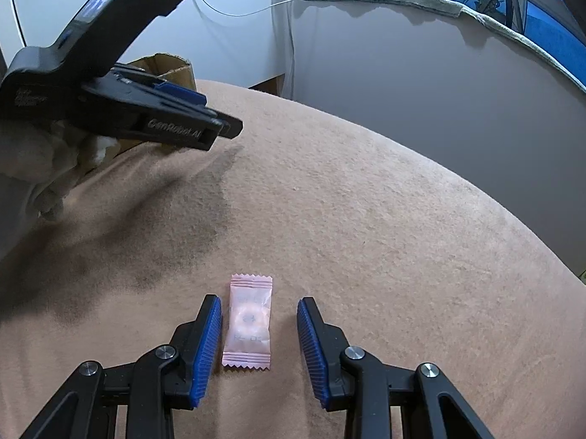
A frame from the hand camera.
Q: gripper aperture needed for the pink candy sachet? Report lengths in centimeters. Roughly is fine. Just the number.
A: 2
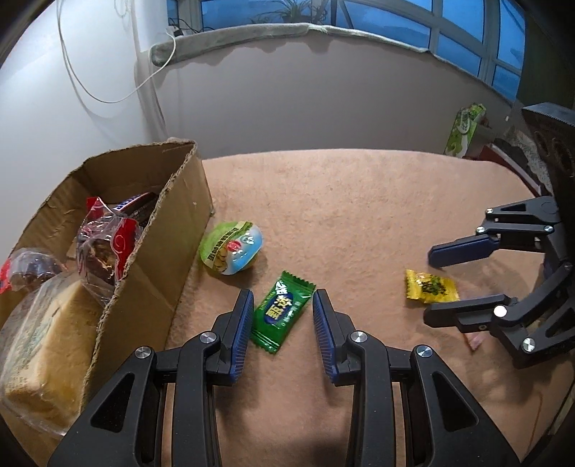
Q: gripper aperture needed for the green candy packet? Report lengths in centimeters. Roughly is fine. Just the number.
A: 2
